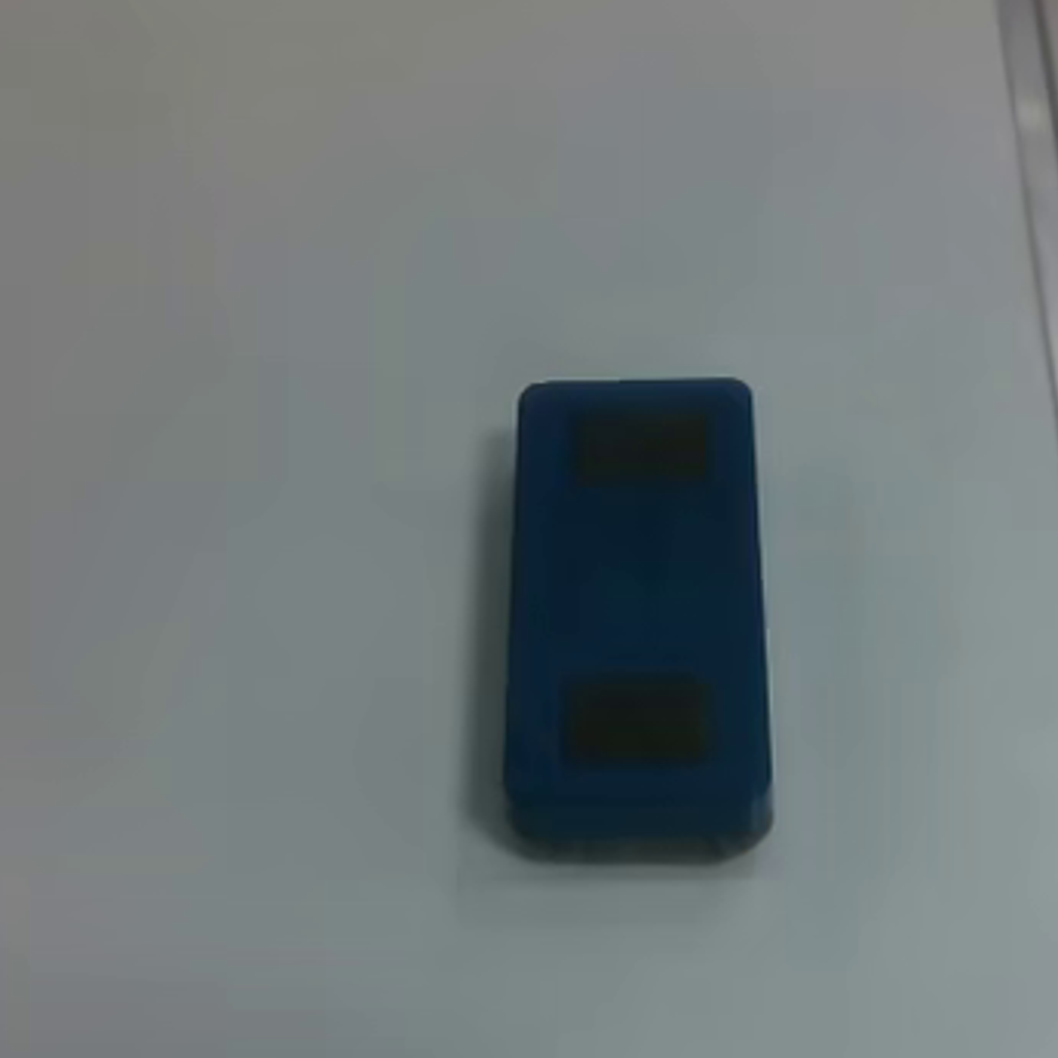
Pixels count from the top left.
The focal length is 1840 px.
What's the depth of the whiteboard at (102, 354) in this frame? Answer in a sentence.
The camera sees the whiteboard at (102, 354) at a depth of 475 mm.
Judging by the image, how wide do you think the board eraser at (642, 621) is? Answer in a sentence.
The board eraser at (642, 621) measures 53 mm across.
What is the depth value of the board eraser at (642, 621)? Answer in a sentence.
As far as I can tell, the board eraser at (642, 621) is 383 mm from the camera.
